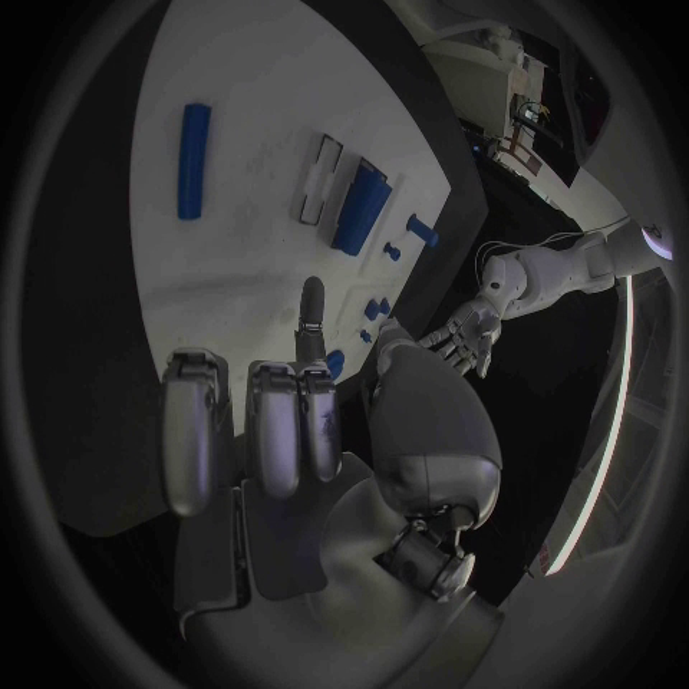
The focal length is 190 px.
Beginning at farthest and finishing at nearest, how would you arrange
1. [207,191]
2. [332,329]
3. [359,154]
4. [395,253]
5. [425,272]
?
1. [425,272]
2. [332,329]
3. [395,253]
4. [359,154]
5. [207,191]

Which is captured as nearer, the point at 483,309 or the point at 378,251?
the point at 378,251

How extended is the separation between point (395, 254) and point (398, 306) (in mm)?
181

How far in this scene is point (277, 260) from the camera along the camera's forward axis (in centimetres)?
15.2

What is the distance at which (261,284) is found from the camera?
5.99 inches

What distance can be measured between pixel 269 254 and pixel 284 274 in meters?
0.025

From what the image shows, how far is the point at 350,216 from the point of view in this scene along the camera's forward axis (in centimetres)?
14.1

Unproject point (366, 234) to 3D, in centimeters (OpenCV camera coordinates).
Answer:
(2.3, -7.6, 15.6)

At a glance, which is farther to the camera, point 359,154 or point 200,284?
point 359,154

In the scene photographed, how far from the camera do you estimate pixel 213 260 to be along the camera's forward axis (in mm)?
114

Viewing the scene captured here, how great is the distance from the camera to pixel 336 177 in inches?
4.98

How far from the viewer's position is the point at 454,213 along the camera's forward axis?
32.2 cm

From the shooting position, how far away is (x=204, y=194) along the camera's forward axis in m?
0.086

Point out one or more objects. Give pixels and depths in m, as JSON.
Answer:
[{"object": "block", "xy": [361, 208], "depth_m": 0.137}]

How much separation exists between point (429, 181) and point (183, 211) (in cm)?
28.0

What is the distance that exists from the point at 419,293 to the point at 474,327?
15.7 centimetres

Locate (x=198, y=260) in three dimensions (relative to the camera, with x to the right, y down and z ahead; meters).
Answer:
(-0.096, -0.046, 0.106)

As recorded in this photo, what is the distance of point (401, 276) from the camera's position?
1.035ft
